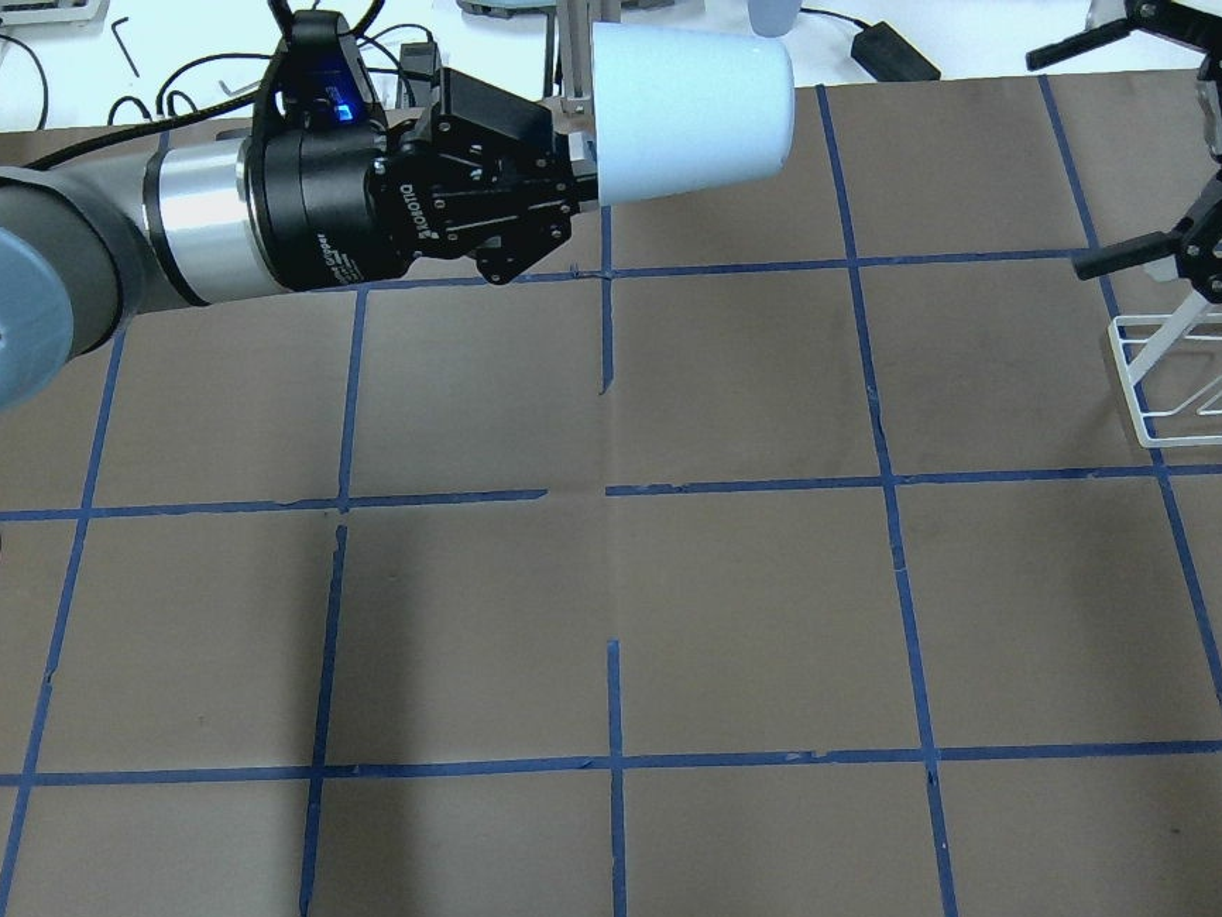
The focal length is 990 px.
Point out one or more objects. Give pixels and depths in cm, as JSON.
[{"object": "blue cup on desk", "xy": [766, 17], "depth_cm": 118.7}, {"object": "black power adapter", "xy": [885, 55], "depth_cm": 115.5}]
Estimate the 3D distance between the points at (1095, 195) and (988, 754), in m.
0.583
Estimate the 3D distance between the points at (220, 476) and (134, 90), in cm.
62.0
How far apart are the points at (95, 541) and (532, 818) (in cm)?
47.4
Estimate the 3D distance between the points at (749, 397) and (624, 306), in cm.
15.5
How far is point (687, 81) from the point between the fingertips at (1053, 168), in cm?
16.6
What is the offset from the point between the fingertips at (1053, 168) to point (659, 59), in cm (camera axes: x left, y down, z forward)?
17.4, -3.7, -2.4
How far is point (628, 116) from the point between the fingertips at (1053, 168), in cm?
18.9
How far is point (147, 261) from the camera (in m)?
0.461
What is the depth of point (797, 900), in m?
0.738
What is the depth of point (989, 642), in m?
0.807
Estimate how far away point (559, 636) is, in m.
0.831
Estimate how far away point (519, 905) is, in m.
0.745
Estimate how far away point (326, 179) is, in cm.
44.8
